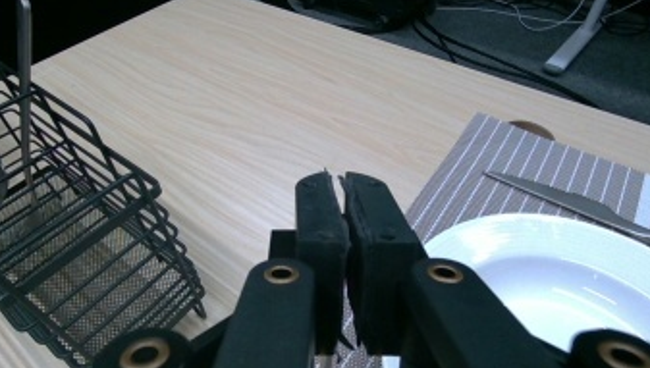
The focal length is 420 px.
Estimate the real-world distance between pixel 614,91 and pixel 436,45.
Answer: 25.5 inches
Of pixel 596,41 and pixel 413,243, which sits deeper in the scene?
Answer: pixel 596,41
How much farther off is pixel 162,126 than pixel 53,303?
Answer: 5.6 inches
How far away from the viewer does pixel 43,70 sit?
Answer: 20.0 inches
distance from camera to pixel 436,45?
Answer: 68.6 inches
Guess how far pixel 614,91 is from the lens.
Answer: 60.2 inches
